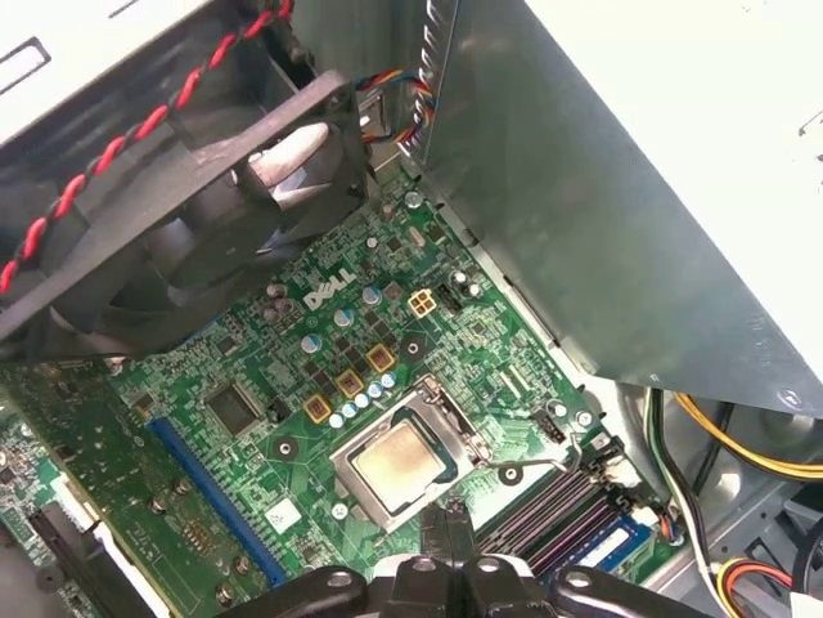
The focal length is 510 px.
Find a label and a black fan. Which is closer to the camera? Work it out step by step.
Label: pixel (338, 282), depth ≈ 24.0 cm
Black fan: pixel (196, 228), depth ≈ 12.5 cm
Compare the depths: 12.5 < 24.0
Closer to the camera: black fan
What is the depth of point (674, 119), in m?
0.104
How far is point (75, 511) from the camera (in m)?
0.224
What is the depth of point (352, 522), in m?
0.235
